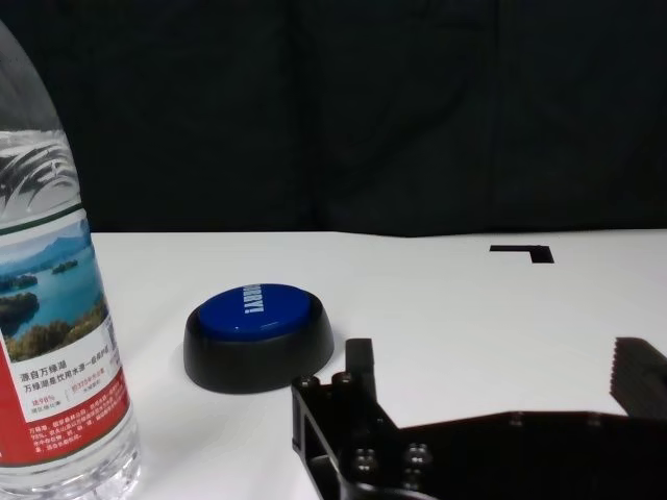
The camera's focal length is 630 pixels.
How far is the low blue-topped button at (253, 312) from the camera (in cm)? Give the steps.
True span ~ 6.3 cm
Edges: (199, 320), (309, 304)
Apparent span = sqrt((309 - 199)**2 + (320 - 304)**2) = 111 px
Depth = focal length * true span / apparent span = 630 * 6.3 / 111 = 35.8 cm
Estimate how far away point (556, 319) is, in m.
0.399
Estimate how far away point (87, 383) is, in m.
0.239
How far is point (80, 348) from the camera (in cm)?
23.5
